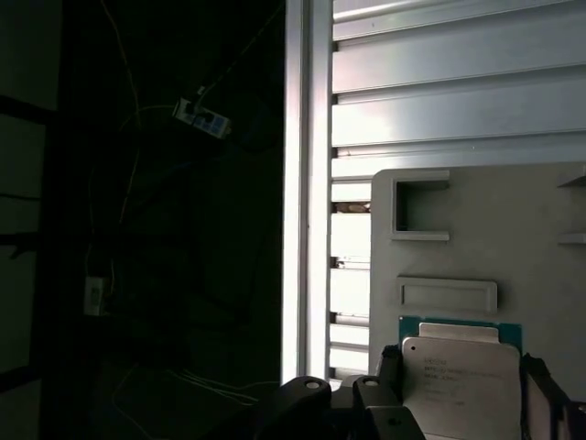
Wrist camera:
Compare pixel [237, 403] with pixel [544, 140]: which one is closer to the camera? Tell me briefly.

Pixel [544, 140], by the look of it.

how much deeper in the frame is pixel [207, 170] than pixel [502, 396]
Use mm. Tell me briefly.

1078 mm behind.

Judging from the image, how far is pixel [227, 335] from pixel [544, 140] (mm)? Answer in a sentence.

They're about 1090 mm apart.

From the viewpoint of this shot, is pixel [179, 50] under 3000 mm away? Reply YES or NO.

YES

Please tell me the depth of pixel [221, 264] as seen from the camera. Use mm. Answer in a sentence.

I'd say 1178 mm.

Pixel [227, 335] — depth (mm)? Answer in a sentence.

I'd say 1161 mm.

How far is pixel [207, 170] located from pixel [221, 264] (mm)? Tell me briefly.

Around 315 mm, point to point.

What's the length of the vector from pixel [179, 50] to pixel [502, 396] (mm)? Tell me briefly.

approx 1413 mm

